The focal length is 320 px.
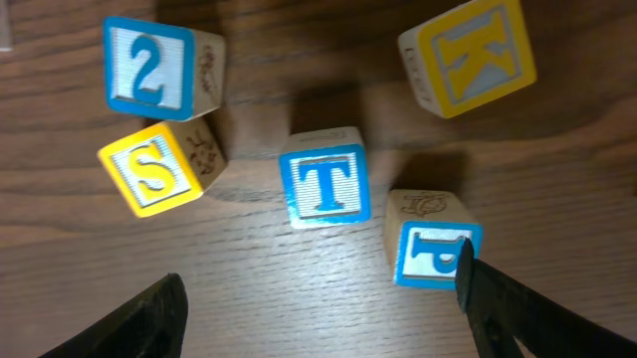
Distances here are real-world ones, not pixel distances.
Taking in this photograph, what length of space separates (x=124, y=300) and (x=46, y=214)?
5.9 cm

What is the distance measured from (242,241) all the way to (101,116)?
3.29 inches

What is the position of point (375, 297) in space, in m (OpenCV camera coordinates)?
(0.031, 0.062, 0.167)

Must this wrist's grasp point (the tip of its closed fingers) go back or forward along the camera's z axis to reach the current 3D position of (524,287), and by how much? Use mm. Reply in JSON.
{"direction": "back", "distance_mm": 24}

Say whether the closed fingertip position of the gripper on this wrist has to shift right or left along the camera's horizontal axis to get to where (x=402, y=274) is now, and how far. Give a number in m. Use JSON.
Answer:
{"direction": "right", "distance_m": 0.034}

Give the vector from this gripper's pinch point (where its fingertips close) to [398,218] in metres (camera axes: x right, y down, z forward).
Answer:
(0.032, -0.019, 0.028)

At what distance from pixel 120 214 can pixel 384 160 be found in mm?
128

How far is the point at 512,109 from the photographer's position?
5.22 inches

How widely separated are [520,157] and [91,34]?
0.609ft

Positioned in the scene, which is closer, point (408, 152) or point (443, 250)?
point (443, 250)

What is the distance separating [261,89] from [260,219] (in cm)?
6.0

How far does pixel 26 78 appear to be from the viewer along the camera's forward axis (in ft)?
0.442

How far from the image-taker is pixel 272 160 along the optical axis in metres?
0.144

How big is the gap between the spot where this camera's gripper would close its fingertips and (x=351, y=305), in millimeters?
83

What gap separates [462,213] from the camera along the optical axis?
0.125 metres

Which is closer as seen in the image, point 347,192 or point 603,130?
point 347,192

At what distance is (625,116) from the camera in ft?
0.432

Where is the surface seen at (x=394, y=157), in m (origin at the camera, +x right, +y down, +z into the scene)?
(0.035, -0.009, 0.141)

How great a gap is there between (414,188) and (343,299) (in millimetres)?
70

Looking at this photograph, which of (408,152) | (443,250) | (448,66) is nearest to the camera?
(448,66)

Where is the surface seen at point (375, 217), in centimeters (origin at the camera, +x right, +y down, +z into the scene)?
(2.8, 1.8, 15.1)

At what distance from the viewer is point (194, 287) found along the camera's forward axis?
0.169m

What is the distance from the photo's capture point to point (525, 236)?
15.3 centimetres

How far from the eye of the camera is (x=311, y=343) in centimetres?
17.9

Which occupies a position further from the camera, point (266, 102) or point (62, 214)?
point (62, 214)

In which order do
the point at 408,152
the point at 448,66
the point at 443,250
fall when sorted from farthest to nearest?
the point at 408,152 → the point at 443,250 → the point at 448,66

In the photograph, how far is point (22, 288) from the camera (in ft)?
0.570
